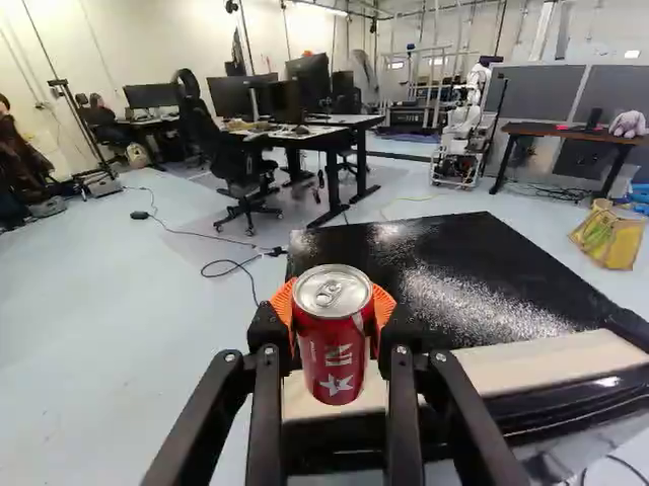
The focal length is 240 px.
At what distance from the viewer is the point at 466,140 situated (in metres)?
2.583

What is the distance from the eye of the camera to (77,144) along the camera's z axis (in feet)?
13.920

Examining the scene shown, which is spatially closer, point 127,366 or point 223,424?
point 223,424

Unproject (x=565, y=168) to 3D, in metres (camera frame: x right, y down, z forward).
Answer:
(2.498, -0.912, 2.569)

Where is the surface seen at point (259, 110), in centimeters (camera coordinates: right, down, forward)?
(-76.9, -146.2, 248.4)

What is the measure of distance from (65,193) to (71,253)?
1.961 meters

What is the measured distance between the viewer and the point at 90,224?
2563 millimetres

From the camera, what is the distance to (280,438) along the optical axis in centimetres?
8.9

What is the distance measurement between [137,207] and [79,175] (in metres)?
1.469

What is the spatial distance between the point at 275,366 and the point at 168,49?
21.192 ft

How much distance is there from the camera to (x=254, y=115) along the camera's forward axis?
97.61 inches

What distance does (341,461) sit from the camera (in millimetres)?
232

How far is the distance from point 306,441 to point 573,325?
35.4 cm

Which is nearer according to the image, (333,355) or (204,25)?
(333,355)

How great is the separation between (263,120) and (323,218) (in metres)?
1.254

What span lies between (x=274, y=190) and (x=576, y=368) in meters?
3.092

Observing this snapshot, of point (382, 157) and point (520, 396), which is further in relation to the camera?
point (382, 157)

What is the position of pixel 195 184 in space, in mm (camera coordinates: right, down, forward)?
(-1997, -982, 3483)

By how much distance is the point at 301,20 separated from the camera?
5.608 metres

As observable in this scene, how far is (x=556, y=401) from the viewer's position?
0.243 m

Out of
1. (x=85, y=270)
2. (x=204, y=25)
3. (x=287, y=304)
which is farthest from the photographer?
(x=204, y=25)

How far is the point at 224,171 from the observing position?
1.992 metres

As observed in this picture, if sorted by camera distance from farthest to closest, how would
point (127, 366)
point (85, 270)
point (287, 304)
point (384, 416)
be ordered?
point (85, 270) → point (127, 366) → point (384, 416) → point (287, 304)
